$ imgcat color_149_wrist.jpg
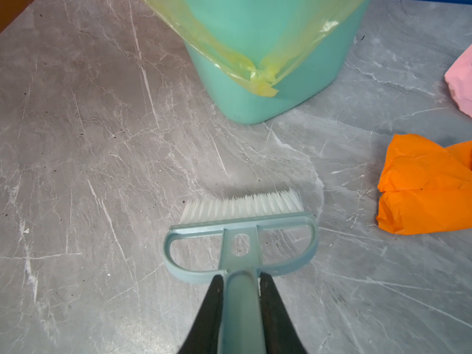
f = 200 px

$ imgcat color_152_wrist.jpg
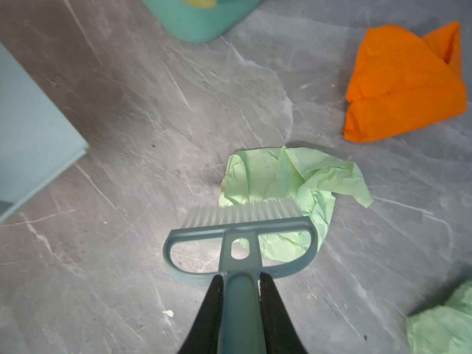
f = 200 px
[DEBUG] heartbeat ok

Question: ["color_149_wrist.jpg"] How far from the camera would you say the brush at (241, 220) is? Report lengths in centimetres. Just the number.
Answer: 14.7

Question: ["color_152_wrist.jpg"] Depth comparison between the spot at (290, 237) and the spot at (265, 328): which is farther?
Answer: spot at (290, 237)

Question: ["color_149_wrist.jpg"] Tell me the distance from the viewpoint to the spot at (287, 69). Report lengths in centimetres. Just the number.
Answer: 15.2

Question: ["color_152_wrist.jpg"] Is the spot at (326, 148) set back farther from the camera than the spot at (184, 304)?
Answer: no

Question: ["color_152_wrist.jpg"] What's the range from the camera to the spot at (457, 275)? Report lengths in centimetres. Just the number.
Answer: 19.1

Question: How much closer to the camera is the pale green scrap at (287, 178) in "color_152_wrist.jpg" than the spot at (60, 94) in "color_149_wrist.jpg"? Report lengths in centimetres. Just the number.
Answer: 13.8

